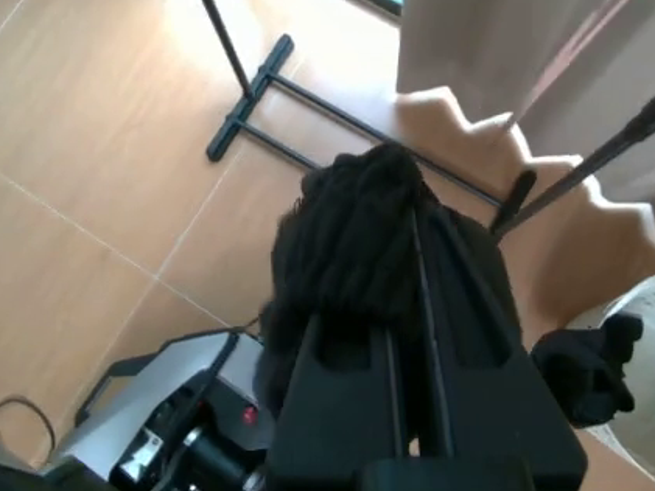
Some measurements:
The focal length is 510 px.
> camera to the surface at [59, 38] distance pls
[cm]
Estimated at 146.8 cm.
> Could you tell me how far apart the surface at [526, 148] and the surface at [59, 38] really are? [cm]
It's about 134.5 cm.
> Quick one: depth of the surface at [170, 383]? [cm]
Roughly 108.3 cm.
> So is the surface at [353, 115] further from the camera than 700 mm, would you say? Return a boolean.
true
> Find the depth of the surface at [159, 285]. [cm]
That's 136.3 cm.
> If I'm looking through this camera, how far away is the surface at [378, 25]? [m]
The surface at [378, 25] sits about 1.382 m away.
